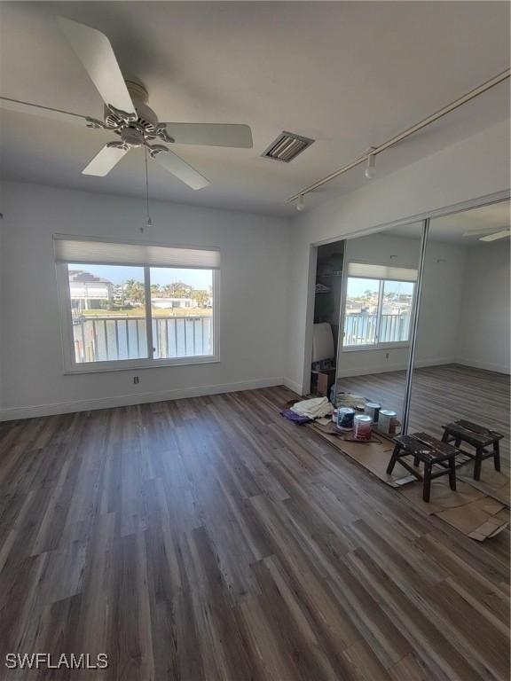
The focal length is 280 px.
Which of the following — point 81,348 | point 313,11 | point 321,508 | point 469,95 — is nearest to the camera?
point 313,11

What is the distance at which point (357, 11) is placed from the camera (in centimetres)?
115

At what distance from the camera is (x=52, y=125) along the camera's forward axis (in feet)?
6.42

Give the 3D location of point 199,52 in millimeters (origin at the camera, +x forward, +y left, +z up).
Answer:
(1368, 279, 1425)

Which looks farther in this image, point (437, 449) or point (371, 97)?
point (437, 449)

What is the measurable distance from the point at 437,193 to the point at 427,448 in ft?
6.72

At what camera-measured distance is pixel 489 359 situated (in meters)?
2.46

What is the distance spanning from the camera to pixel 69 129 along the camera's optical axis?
2.01 meters

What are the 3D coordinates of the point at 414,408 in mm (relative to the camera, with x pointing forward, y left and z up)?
(2844, -1638, -698)

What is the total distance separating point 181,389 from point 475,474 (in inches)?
135

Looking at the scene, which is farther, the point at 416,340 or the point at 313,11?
the point at 416,340

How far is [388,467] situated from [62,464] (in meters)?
2.90

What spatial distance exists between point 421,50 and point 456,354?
2.35 m

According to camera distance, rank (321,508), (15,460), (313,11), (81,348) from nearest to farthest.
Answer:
(313,11)
(321,508)
(15,460)
(81,348)

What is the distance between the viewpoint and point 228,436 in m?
3.02

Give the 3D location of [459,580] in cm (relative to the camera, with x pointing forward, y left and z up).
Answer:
(151, -112, -132)

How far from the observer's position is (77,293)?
11.3ft

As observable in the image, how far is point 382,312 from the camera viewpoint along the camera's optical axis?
10.7 ft

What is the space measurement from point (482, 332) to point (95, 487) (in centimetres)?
357

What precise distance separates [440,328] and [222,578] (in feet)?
8.92

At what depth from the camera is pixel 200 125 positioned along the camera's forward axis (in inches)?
57.6

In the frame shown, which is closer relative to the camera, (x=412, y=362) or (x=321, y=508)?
(x=321, y=508)

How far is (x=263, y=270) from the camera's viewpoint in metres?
4.29
